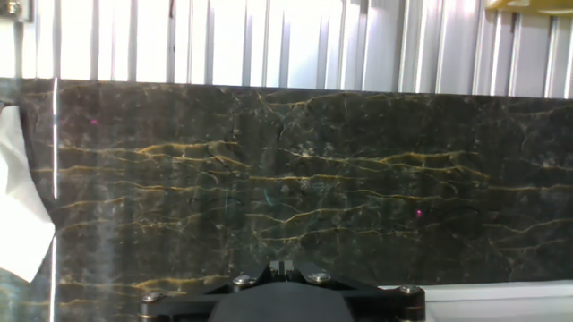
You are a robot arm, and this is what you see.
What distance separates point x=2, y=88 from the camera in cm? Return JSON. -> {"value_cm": 42.3}
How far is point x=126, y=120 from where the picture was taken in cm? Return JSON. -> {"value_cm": 42.8}
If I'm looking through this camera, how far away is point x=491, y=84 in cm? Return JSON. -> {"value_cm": 43.1}
